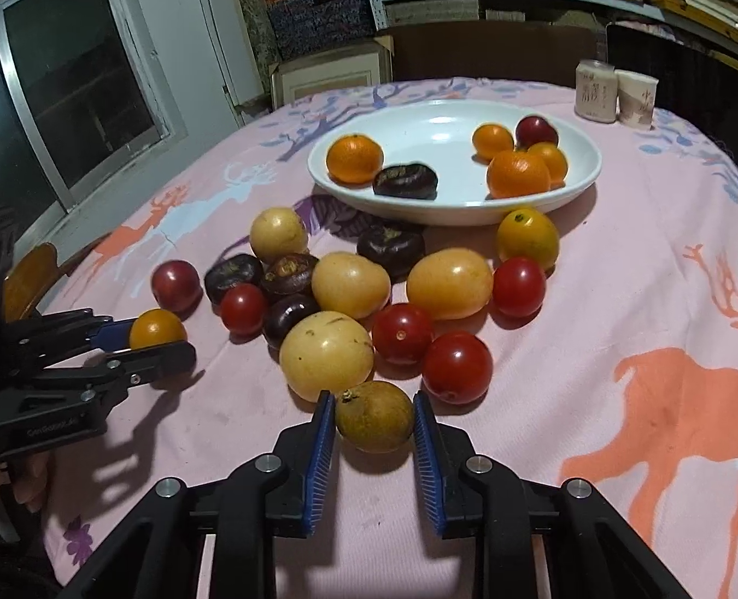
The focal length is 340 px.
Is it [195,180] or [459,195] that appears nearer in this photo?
[459,195]

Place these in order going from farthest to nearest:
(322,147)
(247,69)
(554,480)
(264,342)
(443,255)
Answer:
(247,69) → (322,147) → (264,342) → (443,255) → (554,480)

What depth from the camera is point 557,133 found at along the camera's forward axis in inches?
9.62

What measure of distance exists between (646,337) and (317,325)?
0.162 meters

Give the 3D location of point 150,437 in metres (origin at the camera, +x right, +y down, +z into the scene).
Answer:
(-0.128, 0.078, 0.153)

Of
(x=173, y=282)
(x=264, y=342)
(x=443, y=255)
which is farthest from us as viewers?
(x=173, y=282)

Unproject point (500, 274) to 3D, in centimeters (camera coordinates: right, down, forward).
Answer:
(6.4, -1.3, 15.5)

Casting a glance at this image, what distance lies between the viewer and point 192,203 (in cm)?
35.6

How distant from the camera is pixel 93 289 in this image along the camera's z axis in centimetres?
28.7

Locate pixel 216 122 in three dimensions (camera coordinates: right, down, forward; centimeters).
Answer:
(-71.4, -83.9, 130.9)

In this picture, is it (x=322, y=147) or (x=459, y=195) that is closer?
(x=459, y=195)

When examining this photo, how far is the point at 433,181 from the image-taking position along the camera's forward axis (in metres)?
0.230

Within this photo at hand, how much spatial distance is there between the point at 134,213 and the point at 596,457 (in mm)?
557

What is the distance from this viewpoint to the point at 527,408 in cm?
12.5

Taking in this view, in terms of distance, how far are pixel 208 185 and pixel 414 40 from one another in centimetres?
121.3

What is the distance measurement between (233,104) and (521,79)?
1.287 metres

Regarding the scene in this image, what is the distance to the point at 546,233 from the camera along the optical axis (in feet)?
0.528

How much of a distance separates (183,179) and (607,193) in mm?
537

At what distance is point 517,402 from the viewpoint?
12.9cm

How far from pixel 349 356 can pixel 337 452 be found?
42mm

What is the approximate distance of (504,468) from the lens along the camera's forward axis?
0.071 metres

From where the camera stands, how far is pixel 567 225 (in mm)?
202

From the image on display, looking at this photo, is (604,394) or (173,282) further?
(173,282)
